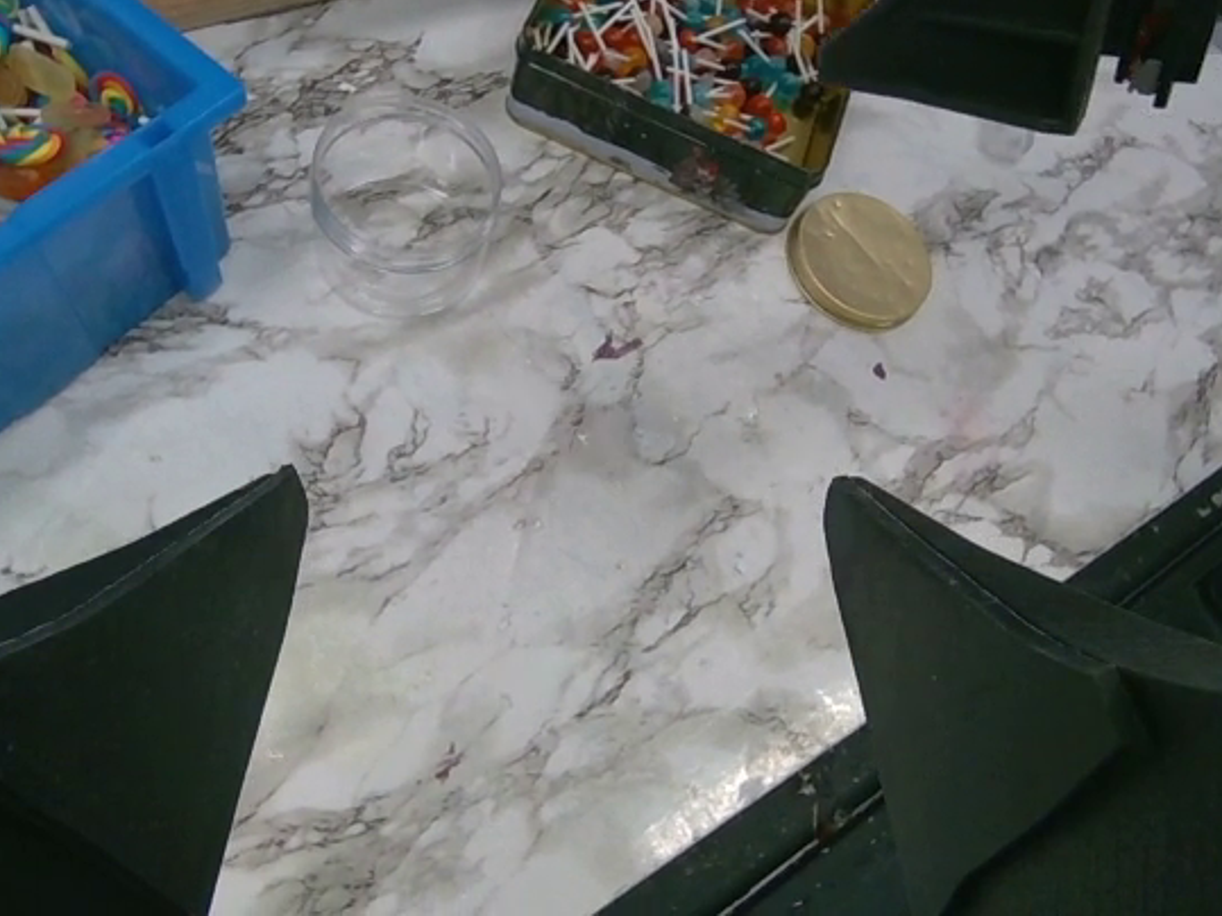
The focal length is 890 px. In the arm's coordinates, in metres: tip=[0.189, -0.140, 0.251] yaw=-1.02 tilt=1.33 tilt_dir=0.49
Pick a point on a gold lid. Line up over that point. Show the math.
Gold lid: pixel (860, 264)
Spot straight below the gripper: (440, 677)
Error right in the image: about 0.210 m
Error up in the image: about 0.223 m
Image right, in the arm's axes = (cos(yaw), sin(yaw)) = (cos(-1.02), sin(-1.02)) = (0.523, -0.852)
Image up, in the arm's axes = (-sin(yaw), cos(yaw)) = (0.852, 0.523)
Move = error right * image right + error up * image up = 0.210 * (0.523, -0.852) + 0.223 * (0.852, 0.523) = (0.300, -0.062) m
Goal = tip + move = (0.189, -0.140) + (0.300, -0.062) = (0.489, -0.202) m
Distance to move = sqrt(0.300^2 + (-0.062)^2) = 0.306 m
Already lined up (within 0.02 m)? 0.306 >= 0.02, so no
